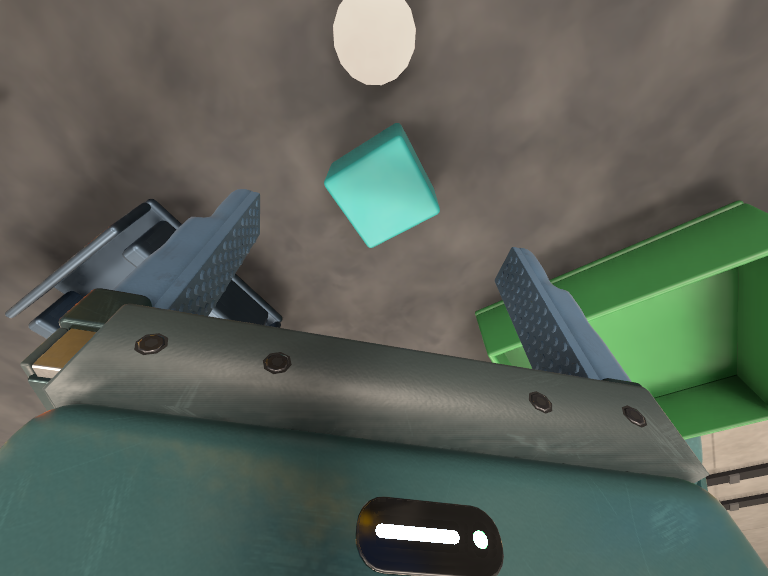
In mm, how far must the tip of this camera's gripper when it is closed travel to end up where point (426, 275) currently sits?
118

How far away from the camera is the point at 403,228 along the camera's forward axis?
0.201m

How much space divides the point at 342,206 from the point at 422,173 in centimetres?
4.9

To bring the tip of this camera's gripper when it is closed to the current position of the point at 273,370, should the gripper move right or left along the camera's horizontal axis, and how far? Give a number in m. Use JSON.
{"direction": "left", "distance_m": 0.020}

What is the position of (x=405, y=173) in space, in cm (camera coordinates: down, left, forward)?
(-6.2, -1.2, 18.1)

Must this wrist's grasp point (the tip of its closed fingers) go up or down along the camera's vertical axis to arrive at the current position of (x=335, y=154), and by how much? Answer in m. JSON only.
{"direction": "up", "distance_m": 0.061}

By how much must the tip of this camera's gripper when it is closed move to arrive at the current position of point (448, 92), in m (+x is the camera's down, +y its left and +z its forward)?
(-0.088, -0.035, 0.037)

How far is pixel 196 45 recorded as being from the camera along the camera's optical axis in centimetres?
17.6

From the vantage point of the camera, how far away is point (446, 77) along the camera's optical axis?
184 mm

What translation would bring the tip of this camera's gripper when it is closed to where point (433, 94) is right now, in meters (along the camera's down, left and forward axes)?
(-0.087, -0.026, 0.038)

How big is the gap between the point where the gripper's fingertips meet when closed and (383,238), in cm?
5.5

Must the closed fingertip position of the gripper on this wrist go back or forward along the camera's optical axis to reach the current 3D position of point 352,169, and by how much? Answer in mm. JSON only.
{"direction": "forward", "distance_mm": 29}

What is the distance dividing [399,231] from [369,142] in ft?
0.176

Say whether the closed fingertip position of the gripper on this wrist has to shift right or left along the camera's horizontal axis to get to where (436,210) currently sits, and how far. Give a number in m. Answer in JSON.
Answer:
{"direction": "right", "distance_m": 0.029}

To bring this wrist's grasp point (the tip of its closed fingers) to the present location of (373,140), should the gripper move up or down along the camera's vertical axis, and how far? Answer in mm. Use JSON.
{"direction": "up", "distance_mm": 63}

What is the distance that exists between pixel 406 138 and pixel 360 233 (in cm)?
5.9

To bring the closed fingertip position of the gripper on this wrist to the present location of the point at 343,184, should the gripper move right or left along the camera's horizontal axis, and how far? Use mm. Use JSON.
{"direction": "left", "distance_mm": 24}

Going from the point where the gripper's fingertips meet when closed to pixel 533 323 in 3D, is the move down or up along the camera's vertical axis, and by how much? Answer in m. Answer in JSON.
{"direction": "down", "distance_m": 0.035}

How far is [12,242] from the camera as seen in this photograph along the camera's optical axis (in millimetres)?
249

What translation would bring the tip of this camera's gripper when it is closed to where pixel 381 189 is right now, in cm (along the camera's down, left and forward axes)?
(-3.3, 0.3, 3.5)
